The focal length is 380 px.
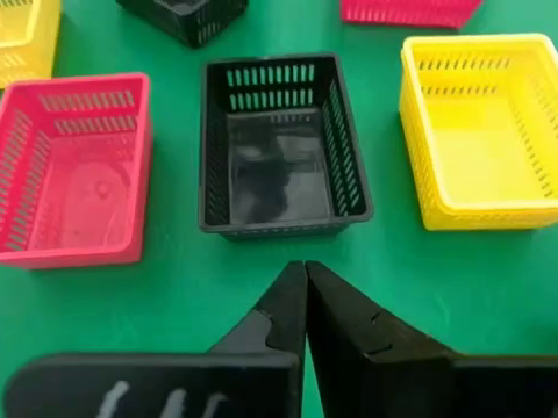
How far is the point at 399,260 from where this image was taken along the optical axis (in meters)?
0.28

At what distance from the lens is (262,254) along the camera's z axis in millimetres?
279

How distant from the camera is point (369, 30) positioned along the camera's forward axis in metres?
0.39

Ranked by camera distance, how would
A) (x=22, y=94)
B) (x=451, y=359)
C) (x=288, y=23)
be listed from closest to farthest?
(x=451, y=359) → (x=22, y=94) → (x=288, y=23)

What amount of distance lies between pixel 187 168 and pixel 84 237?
0.10 meters

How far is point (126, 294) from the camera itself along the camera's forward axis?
26.5 cm

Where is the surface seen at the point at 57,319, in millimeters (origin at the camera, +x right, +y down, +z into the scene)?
(-154, 77, 254)

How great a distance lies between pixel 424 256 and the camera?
0.921 ft

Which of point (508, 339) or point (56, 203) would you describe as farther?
point (56, 203)

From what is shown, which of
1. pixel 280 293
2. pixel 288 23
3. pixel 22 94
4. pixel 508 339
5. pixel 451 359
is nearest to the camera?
pixel 451 359

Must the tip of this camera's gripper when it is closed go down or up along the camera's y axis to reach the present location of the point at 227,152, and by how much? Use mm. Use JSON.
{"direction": "up", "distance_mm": 66}

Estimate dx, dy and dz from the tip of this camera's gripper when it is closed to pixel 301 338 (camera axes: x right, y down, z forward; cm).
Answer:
(-0.3, 0.2, -4.7)

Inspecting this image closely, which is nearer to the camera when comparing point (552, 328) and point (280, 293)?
point (280, 293)

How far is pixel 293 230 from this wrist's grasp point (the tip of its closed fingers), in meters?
0.14

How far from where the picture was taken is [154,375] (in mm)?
34

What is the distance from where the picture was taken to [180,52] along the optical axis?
0.38 metres

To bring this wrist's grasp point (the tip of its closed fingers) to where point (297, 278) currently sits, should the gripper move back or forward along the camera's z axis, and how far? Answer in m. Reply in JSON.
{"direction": "back", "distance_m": 0.019}

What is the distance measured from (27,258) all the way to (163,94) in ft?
0.64

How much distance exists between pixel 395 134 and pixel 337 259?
130 millimetres

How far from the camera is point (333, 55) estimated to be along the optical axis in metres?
0.29

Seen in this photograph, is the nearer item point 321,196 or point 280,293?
point 280,293

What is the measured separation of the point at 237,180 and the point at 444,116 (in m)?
0.19

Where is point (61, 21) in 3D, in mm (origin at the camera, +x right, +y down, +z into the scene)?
(-239, -206, 403)

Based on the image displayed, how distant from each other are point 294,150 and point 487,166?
15.8 cm

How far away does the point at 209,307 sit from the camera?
26.1 cm

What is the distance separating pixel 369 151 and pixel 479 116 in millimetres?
105

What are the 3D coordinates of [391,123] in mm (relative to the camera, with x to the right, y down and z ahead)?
(100, -76, 338)
